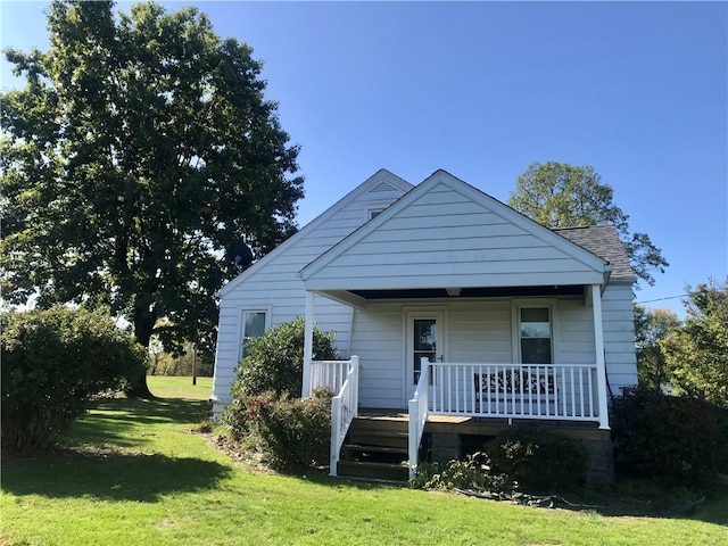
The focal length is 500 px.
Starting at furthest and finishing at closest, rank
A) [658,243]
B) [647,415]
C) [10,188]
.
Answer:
[658,243] > [10,188] > [647,415]

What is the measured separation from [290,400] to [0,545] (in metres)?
5.20

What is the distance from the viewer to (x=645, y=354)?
1315 inches

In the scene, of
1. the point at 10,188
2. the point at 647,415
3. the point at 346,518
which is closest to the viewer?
the point at 346,518

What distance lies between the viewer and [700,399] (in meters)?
8.46

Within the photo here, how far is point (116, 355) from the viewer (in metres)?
8.29

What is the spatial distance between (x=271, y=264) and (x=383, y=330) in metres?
3.90

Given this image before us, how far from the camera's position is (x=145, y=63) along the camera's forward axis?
22.6 metres

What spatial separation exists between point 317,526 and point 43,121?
22936mm

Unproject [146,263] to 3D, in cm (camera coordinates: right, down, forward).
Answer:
(-955, -42, 2178)

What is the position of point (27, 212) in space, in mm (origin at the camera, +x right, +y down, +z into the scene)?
(-14339, -2596, 21188)

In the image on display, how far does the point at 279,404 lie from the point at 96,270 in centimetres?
1719

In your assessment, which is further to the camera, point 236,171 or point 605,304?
point 236,171

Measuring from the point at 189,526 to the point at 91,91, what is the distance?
21574mm

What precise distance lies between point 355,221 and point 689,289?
17.9m

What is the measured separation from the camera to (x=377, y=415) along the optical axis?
32.5ft

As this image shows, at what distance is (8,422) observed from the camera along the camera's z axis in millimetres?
7805

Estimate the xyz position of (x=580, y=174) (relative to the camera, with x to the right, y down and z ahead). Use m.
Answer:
(14.15, -6.43, 32.44)

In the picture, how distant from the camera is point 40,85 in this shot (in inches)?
872

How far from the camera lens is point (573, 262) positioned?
321 inches

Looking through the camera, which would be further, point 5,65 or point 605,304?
point 5,65

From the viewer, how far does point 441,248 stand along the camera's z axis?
29.4 feet

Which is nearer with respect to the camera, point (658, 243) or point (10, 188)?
point (10, 188)
